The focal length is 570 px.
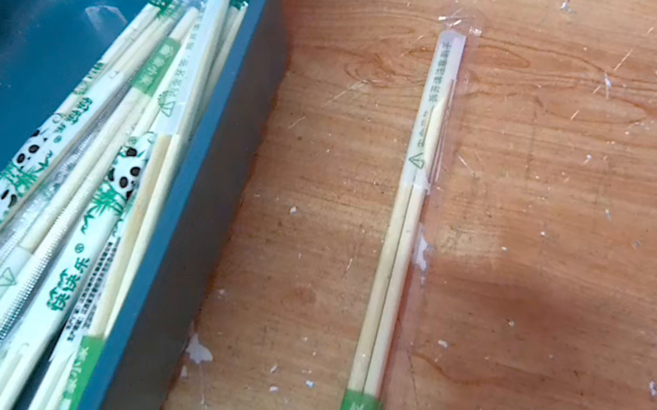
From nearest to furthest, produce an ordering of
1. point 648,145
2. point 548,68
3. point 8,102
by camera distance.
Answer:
point 648,145
point 548,68
point 8,102

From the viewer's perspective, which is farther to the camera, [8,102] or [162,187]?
[8,102]

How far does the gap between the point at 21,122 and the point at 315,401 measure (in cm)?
17.5

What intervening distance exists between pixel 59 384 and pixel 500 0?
9.15 inches

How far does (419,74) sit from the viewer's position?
0.247 meters

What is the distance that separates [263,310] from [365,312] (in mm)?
38

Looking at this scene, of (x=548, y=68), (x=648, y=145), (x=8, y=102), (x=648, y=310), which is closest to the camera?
(x=648, y=310)

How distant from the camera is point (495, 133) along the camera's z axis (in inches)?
9.05

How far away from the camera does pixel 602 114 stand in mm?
226

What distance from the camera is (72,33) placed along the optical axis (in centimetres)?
28.1

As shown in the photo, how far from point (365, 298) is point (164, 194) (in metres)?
0.088

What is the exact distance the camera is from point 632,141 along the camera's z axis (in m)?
0.220

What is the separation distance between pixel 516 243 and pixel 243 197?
0.358 feet

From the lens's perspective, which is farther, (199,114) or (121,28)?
(121,28)

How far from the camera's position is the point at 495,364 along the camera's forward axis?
0.646 feet

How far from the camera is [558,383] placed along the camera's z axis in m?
0.192

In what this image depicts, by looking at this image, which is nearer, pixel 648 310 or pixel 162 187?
pixel 648 310

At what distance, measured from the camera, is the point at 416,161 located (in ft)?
0.746

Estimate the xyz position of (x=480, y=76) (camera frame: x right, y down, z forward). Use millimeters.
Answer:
(68, -54, 242)

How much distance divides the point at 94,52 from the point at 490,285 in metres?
0.206

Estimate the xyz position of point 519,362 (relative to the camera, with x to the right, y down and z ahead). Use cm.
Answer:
(6.6, 4.9, 19.6)

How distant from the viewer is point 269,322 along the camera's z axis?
21.6 cm

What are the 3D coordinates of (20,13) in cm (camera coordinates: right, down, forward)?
(-14.9, -8.8, 28.2)
